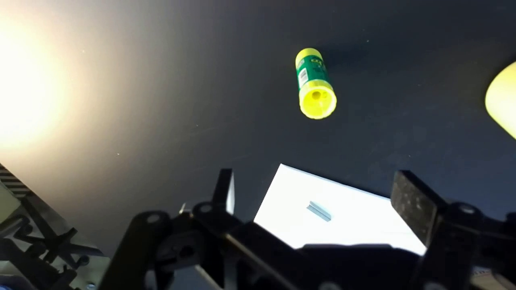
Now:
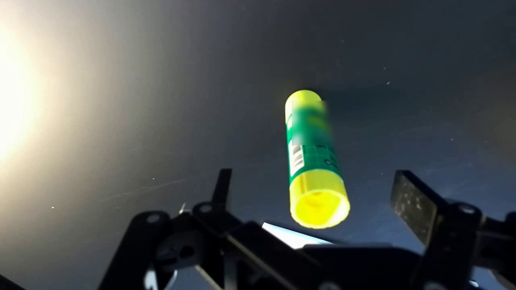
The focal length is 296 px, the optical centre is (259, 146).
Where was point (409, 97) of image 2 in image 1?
[384, 52]
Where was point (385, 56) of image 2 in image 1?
[364, 21]
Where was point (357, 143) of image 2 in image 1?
[349, 91]
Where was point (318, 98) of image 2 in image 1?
[318, 53]
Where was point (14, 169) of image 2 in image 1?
[92, 121]
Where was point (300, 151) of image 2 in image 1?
[304, 75]
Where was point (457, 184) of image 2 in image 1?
[428, 124]
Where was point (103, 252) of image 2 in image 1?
[150, 197]
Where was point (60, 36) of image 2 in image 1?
[141, 14]
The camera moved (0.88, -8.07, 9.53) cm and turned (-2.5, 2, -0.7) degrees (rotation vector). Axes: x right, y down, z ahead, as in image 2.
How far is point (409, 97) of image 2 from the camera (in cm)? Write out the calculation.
Same point in image 1: (384, 52)
Lens distortion: small
Corrected for the turn = (384, 52) rotated by (2.5, -2, 0.7) degrees = (375, 41)
Disparity in y = 41 - 97 = -56 px
Pixels from centre = 41 - 146 = -105 px
Depth = (focal length * move down - pixels from centre * move ahead) / disparity = (296 * (-8.07) - (-105) * 9.53) / (-56) = (-2388.72 - (-1000.65)) / (-56) = -1388.07 / (-56) = 24.8 cm
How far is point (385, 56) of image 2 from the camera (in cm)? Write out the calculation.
Same point in image 1: (364, 21)
Lens distortion: small
Corrected for the turn = (364, 21) rotated by (2.5, -2, 0.7) degrees = (356, 8)
Disparity in y = 8 - 56 = -48 px
Pixels from centre = 8 - 146 = -138 px
Depth = (focal length * move down - pixels from centre * move ahead) / disparity = (296 * (-8.07) - (-138) * 9.53) / (-48) = (-2388.72 - (-1315.14)) / (-48) = -1073.58 / (-48) = 22.4 cm
